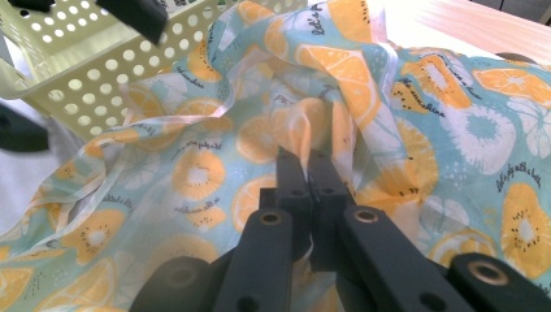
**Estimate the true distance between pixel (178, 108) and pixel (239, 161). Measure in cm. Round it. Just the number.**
7

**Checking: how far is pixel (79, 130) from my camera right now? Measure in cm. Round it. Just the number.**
24

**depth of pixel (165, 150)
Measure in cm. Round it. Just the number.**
24

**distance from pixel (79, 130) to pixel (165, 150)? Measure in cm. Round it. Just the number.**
7

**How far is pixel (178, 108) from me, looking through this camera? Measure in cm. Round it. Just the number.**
23

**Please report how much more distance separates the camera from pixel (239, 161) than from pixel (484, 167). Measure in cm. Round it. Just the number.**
9

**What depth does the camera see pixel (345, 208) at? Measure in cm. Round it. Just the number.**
8

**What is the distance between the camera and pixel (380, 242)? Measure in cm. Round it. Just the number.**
6

